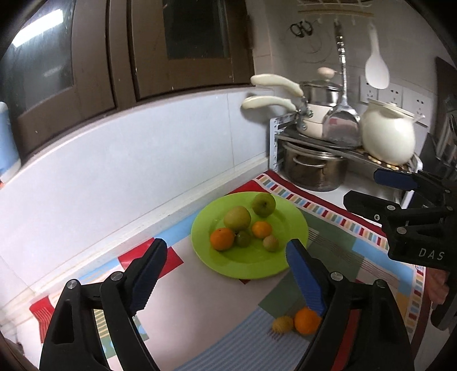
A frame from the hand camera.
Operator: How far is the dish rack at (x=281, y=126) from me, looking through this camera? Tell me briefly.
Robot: Around 0.444 m.
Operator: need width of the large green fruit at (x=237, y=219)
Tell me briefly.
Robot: Close to 0.049 m.
